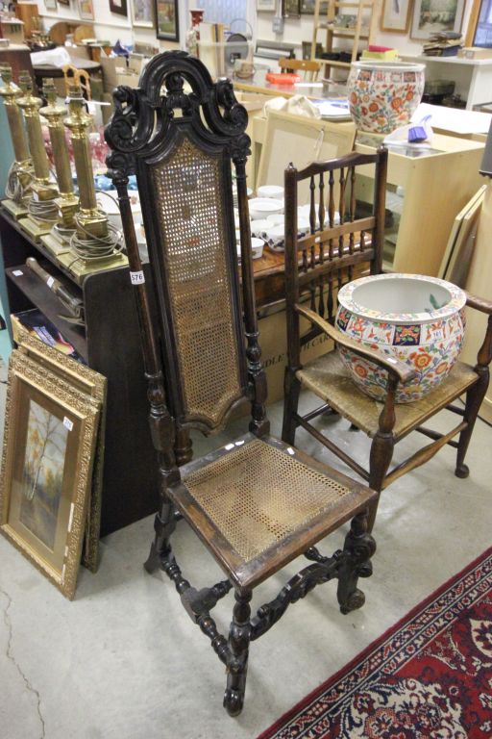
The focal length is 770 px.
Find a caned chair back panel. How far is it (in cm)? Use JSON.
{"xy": [192, 228], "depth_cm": 169.2}
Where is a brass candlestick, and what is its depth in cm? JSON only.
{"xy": [87, 217], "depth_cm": 187.4}
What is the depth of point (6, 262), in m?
2.483
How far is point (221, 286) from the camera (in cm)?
177.3
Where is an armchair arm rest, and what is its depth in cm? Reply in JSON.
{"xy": [357, 347], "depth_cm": 183.2}
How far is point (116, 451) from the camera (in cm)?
202.4
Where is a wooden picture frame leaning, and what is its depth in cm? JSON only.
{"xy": [98, 394], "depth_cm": 188.7}
